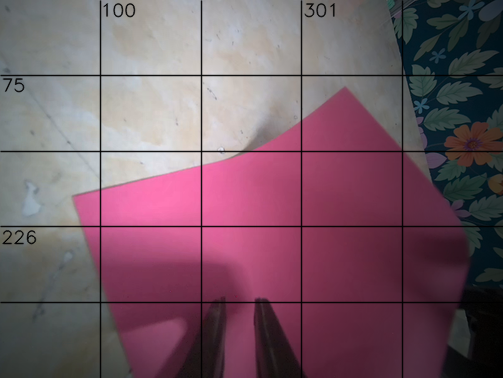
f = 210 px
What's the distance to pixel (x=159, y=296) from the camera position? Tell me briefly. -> Looks like 8.0cm.
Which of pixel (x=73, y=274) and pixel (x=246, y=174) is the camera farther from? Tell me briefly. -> The farther one is pixel (x=246, y=174).
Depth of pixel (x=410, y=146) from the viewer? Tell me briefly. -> The camera is 39.6cm from pixel (x=410, y=146).
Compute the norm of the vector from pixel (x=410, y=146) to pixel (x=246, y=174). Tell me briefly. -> I'd say 41.0cm.
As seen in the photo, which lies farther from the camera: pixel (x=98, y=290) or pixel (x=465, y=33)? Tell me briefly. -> The more distant is pixel (x=465, y=33).
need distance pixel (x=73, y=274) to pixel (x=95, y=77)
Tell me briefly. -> I get 7.1cm.
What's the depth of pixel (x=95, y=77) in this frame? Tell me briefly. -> Close to 8.3cm.
